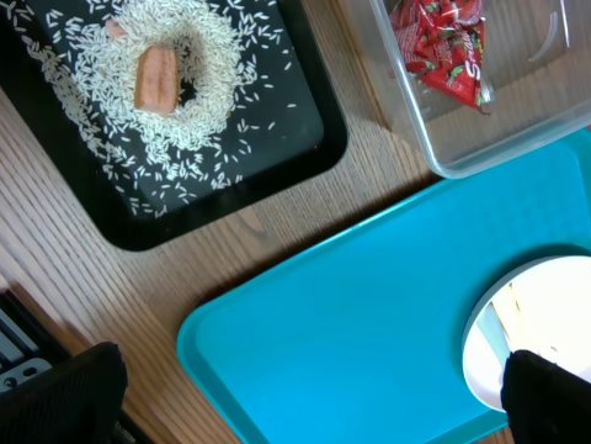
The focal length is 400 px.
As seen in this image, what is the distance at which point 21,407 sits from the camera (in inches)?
2.57

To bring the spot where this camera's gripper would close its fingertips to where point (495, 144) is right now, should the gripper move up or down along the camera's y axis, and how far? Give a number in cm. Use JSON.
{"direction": "up", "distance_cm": 8.2}

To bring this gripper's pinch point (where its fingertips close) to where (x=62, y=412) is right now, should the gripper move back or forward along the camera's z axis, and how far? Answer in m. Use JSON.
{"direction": "back", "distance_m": 0.021}

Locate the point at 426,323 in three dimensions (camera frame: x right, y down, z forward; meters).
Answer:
(0.129, 0.100, 0.386)

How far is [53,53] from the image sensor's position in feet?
0.895

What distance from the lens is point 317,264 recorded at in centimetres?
35.1

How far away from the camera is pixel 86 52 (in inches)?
10.80

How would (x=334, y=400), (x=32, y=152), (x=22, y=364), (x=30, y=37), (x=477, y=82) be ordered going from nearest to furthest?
1. (x=477, y=82)
2. (x=30, y=37)
3. (x=32, y=152)
4. (x=22, y=364)
5. (x=334, y=400)

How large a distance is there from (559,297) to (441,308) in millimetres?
125

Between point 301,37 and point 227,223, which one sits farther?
point 227,223

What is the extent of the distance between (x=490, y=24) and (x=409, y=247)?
0.624 feet

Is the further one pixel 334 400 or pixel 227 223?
pixel 334 400

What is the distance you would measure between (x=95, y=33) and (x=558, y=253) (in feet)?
1.418

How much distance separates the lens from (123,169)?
30.5cm

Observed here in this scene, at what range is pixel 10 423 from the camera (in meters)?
0.063

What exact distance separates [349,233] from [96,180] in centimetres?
19.9

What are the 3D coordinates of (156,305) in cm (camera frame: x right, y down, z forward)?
(-11.9, 7.2, 35.1)

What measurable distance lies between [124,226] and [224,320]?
11.8 cm

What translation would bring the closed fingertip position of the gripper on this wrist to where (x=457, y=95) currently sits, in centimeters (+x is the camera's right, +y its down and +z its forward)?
(9.8, -11.4, 15.2)

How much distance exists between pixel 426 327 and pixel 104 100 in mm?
339

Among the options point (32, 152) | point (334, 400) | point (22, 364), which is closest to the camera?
point (32, 152)

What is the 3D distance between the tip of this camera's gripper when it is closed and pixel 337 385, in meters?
0.334

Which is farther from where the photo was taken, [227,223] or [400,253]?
[400,253]

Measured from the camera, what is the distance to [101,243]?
32.7 centimetres

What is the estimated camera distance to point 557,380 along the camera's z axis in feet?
0.243

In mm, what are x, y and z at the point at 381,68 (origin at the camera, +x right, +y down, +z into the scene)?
(63, -113, 291)

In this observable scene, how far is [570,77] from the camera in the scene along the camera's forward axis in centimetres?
31.7
